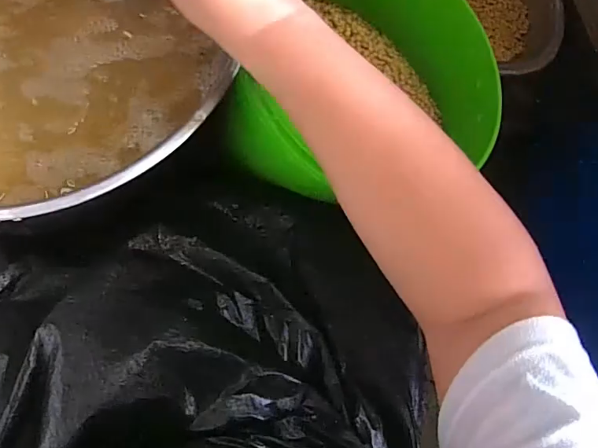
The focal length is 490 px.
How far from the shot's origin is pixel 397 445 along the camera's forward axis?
0.453m

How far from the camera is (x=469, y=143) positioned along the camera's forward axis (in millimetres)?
533

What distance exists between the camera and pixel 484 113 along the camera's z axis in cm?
50.7

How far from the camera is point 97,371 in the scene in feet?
1.177

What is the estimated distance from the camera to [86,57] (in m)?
0.406

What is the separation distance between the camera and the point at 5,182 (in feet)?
1.218

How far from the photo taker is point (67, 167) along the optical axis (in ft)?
1.266

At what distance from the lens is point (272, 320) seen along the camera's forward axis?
458mm

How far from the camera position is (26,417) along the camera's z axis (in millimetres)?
358
